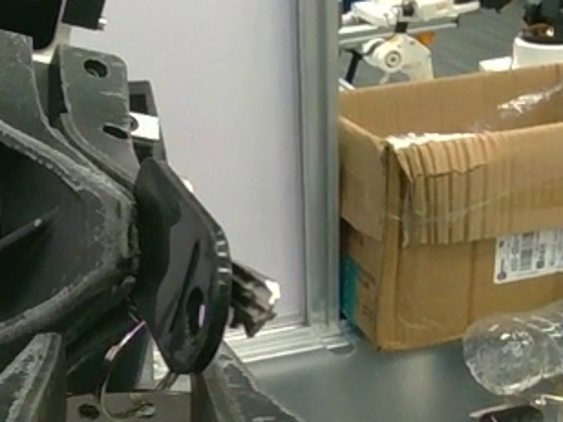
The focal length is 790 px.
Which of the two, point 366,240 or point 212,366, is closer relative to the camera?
point 212,366

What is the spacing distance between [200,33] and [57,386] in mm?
557

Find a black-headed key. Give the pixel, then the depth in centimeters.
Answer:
(181, 269), 11.8 centimeters

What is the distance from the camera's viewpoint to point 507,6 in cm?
129.6

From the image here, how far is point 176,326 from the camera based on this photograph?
117mm

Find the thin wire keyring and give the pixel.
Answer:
(121,379)

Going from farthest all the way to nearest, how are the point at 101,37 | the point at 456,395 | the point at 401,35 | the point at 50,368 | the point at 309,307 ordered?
the point at 401,35
the point at 309,307
the point at 456,395
the point at 101,37
the point at 50,368

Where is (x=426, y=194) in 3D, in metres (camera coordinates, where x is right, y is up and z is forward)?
(0.107, 0.012, 0.639)

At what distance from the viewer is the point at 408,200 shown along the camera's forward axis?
647 mm

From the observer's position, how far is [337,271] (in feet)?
2.482

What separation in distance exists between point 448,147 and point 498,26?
727 mm

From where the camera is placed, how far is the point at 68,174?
0.480 ft

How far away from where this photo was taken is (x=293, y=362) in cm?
72.9

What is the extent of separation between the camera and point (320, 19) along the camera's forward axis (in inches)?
26.00

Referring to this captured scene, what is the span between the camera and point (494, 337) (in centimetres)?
68.0

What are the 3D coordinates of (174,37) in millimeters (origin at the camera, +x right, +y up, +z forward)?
(-89, 140, 643)

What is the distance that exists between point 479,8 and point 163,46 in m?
0.757

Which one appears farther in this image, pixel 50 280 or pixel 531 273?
pixel 531 273

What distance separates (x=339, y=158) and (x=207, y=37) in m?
0.158
